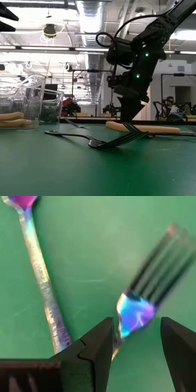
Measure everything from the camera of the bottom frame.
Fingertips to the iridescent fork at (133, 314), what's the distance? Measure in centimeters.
1.5cm
